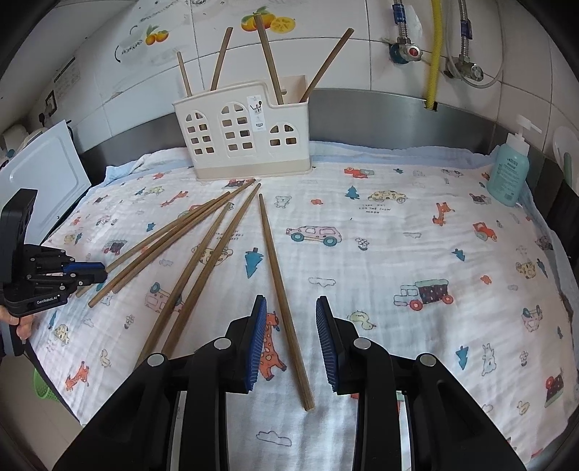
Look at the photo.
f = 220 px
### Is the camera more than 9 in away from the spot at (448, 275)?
no

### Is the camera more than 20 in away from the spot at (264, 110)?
no

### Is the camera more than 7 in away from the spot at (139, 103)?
yes

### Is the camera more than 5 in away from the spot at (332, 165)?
yes

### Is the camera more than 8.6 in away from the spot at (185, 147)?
yes

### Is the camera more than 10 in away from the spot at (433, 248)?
no

